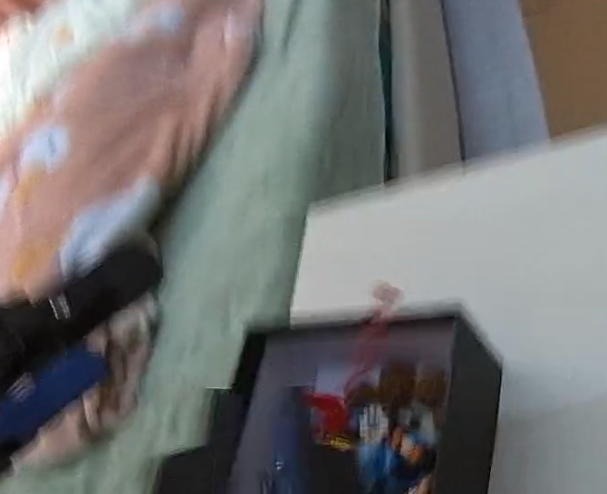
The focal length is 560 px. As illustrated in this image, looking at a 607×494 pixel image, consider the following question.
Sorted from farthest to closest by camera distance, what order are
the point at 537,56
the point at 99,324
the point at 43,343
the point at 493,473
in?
the point at 537,56, the point at 493,473, the point at 99,324, the point at 43,343

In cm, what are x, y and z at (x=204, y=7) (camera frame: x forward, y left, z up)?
(60.1, 11.1, 27.9)

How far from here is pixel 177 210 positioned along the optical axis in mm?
465

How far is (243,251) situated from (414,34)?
506mm

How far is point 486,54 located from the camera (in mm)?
991

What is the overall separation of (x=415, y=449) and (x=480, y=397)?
0.031 meters

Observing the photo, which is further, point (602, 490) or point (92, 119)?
point (92, 119)

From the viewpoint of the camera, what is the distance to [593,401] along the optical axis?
0.195 meters

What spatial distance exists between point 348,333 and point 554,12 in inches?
38.47

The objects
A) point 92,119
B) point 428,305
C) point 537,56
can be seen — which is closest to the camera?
point 428,305

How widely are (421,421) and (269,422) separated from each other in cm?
6.7

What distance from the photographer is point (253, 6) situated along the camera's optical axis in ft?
1.946

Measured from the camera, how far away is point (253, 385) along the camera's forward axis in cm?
24.0

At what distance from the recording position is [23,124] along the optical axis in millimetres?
883

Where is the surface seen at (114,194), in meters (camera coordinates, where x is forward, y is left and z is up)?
(0.441, 0.155, 0.044)

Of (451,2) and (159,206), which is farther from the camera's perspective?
(451,2)

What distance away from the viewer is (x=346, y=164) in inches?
17.59

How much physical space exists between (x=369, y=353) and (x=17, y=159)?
1.571 ft

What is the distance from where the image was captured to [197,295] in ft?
1.267

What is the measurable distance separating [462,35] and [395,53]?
45.4 cm

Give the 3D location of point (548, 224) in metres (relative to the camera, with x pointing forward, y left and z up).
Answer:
(0.248, -0.117, 0.011)

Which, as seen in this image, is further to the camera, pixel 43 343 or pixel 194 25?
pixel 194 25

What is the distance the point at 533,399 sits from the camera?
21.1cm
